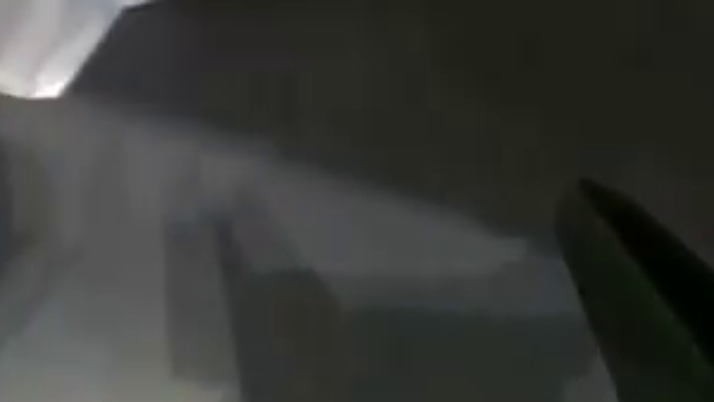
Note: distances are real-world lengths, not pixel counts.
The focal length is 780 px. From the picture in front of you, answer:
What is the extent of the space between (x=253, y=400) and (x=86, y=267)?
60 mm

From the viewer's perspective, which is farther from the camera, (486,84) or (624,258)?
(486,84)

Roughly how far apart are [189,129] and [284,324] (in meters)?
0.06

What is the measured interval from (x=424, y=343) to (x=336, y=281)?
0.089ft

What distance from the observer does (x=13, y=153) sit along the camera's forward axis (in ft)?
0.71

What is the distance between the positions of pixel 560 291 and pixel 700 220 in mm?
38

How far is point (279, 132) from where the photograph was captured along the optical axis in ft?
0.72

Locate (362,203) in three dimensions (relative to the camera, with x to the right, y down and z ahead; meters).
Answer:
(0.001, 0.001, 0.215)

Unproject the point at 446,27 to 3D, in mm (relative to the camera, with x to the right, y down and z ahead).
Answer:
(23, -49, 230)

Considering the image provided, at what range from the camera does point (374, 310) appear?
20.7 cm

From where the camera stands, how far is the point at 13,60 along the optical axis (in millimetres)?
192

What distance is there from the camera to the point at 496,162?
0.22 m

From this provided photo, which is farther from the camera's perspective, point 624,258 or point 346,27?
point 346,27

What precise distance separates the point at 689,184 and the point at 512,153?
4.2 centimetres

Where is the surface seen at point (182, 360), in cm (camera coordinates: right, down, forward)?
(-4.7, 4.3, 20.3)

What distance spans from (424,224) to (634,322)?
4.16 inches

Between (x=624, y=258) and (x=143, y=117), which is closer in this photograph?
(x=624, y=258)

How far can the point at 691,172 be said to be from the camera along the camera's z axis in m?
0.22

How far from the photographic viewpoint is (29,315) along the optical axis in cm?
20.6

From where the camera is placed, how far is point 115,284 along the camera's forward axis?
208 millimetres

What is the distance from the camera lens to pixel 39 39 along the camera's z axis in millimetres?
195
